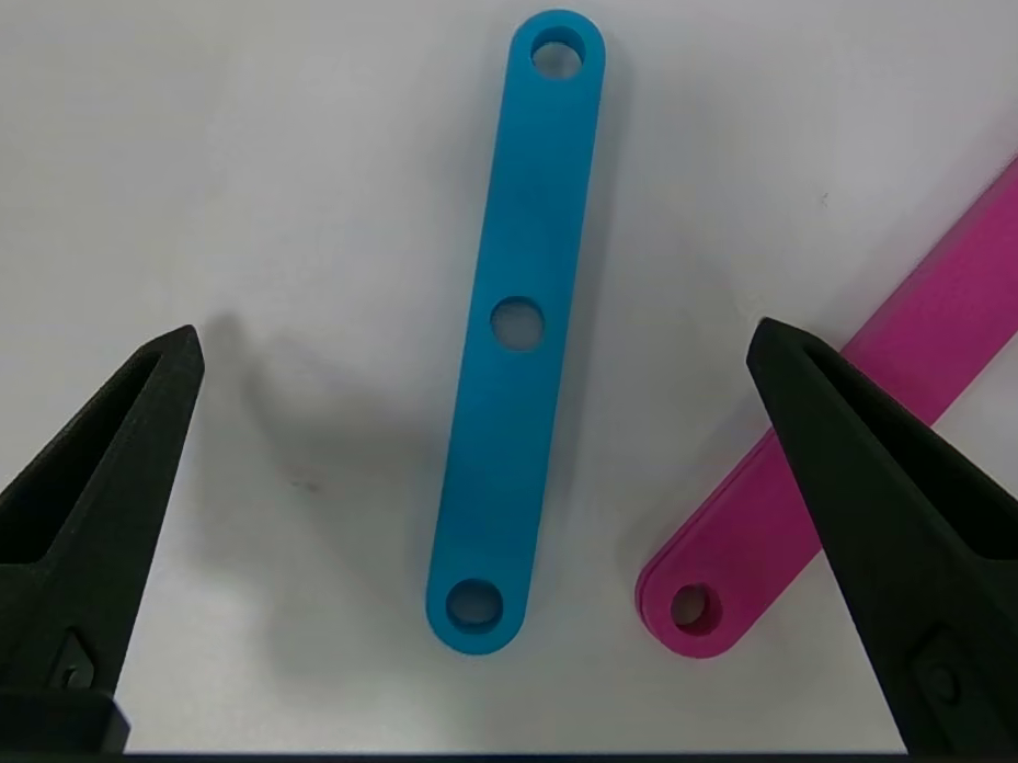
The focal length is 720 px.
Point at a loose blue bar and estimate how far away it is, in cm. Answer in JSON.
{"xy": [517, 334], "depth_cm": 13.3}
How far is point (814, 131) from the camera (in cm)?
13.7
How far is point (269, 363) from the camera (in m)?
0.139
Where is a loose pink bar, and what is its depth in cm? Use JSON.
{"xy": [971, 288], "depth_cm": 12.6}
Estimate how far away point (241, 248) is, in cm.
14.0
